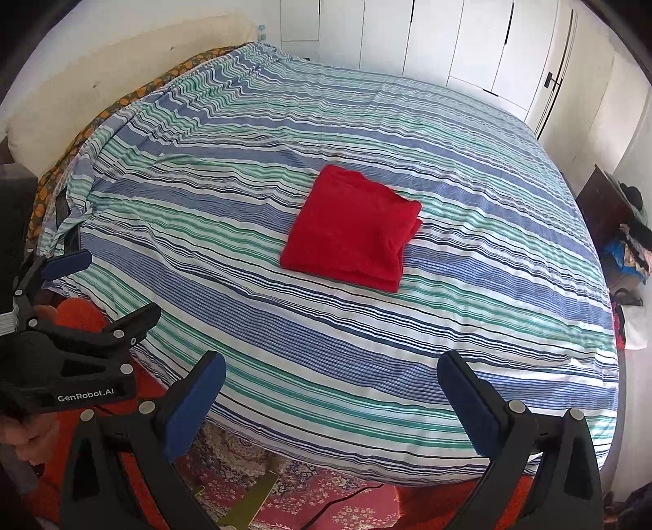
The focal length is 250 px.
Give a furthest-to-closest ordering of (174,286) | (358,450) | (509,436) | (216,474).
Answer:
(216,474) → (174,286) → (358,450) → (509,436)

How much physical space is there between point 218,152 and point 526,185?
33.39 inches

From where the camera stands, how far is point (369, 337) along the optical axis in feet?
0.962

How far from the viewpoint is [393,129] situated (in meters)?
0.607

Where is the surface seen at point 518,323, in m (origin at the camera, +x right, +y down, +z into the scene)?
(0.290, 0.067, 0.300)

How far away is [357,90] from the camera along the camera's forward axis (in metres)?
0.849

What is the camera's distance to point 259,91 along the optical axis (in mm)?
818

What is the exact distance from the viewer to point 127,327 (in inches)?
3.46

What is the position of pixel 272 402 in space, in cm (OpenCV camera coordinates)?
(-6.4, 13.7, 25.2)

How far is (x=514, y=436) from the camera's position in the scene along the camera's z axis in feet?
0.162

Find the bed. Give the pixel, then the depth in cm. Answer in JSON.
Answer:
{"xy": [489, 326], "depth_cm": 30.0}

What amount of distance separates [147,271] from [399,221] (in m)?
0.430

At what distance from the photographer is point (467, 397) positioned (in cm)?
7.9

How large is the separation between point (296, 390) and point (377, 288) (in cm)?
16.6

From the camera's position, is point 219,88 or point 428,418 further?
point 219,88

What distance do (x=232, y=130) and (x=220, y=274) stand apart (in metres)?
0.527

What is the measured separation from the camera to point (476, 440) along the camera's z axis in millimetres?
66

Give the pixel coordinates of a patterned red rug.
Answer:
(326, 497)

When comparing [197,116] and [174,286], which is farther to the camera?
[197,116]
